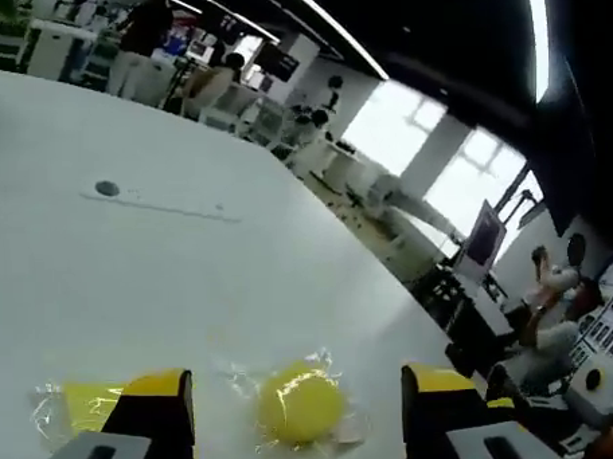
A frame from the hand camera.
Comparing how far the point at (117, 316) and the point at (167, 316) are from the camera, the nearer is the point at (117, 316).
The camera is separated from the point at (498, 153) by 398.4 centimetres.
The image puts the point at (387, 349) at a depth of 44.4 centimetres.
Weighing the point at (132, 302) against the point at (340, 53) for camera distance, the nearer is the point at (132, 302).
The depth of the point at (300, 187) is 98.4 centimetres.
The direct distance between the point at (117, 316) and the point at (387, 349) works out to 41.2 centimetres.
